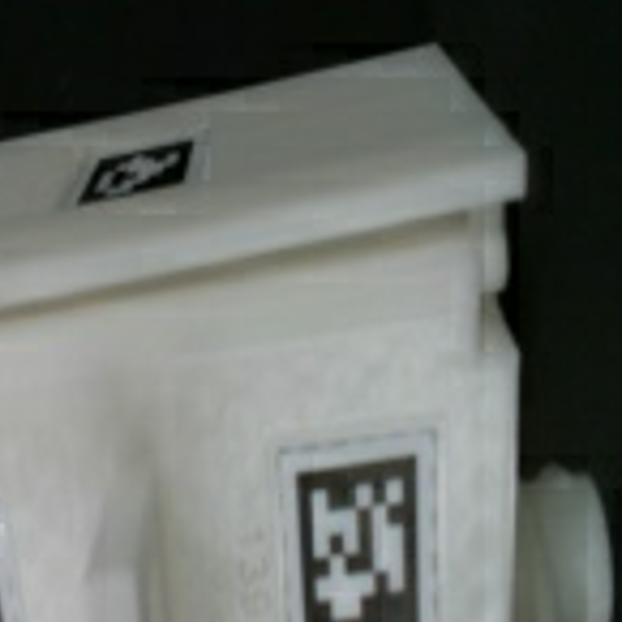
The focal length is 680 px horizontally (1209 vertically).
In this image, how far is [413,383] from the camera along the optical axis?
10.9cm

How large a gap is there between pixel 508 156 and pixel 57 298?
0.070 meters

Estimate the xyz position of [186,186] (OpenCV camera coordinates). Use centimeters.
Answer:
(-2.1, -1.2, 11.6)

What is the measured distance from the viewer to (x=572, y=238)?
0.166 meters

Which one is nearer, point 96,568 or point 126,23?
point 96,568

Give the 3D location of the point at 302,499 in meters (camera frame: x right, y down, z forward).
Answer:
(-0.001, 0.018, 0.113)

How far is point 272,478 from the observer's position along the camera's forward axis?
0.368 ft

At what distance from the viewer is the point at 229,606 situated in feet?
0.383

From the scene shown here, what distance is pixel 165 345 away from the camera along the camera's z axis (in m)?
0.106

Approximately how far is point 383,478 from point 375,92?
46 mm

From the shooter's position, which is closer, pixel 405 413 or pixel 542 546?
pixel 405 413

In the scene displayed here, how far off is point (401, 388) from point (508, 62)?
0.068m

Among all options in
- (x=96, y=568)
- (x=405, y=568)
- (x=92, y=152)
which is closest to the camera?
(x=96, y=568)

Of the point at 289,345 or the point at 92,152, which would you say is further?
the point at 92,152

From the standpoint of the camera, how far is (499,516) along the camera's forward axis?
0.376ft

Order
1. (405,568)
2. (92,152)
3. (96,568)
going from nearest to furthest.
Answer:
(96,568) < (405,568) < (92,152)

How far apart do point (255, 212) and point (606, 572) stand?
0.288ft

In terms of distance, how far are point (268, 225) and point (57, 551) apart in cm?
4.9

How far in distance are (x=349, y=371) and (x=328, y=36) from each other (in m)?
0.060

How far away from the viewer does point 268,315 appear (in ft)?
0.349

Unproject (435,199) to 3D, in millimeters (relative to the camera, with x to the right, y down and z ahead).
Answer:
(18, -9, 103)

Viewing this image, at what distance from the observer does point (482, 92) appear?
158mm

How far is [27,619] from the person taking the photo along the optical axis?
0.116 metres
